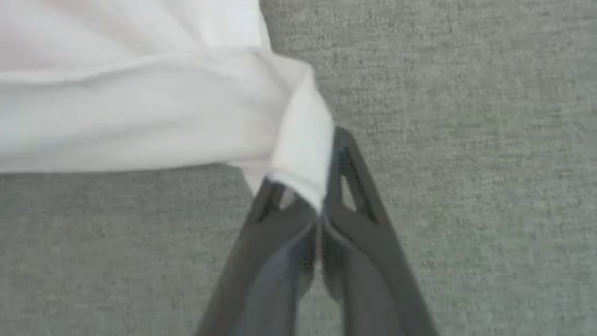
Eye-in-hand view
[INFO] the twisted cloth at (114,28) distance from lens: 0.144 m
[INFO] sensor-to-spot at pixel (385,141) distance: 0.140 m
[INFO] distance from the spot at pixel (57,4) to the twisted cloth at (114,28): 0.021 m
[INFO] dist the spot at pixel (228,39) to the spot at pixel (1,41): 0.070 m
